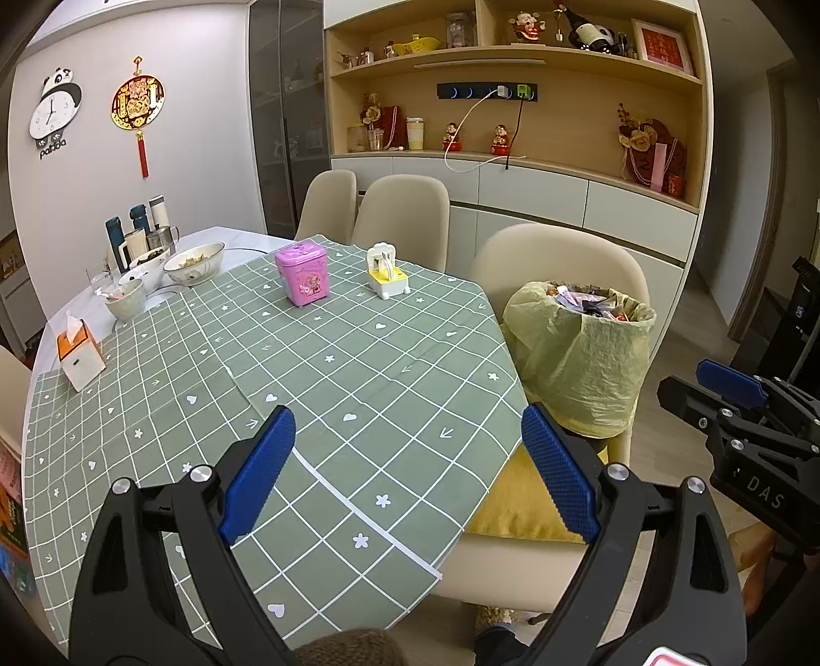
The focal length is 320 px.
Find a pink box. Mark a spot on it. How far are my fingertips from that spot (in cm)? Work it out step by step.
Where the fingertips would meet: at (407, 409), depth ≈ 13.1 cm
Pink box: at (303, 262), depth ≈ 48.3 cm
Ahead = object depth - fingertip depth = 48.3 - 13.1 = 35.2 cm
Right of the fingertips ≈ -16.9 cm
Down from the fingertips ≈ -13.9 cm
Straight-line distance = √(ahead² + right² + down²) = √(35.2² + (-16.9)² + (-13.9)²) = 41.4 cm
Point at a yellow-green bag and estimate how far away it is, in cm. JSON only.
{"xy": [585, 366], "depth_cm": 38.1}
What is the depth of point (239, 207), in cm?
191.4
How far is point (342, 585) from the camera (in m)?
0.18
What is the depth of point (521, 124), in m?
1.09
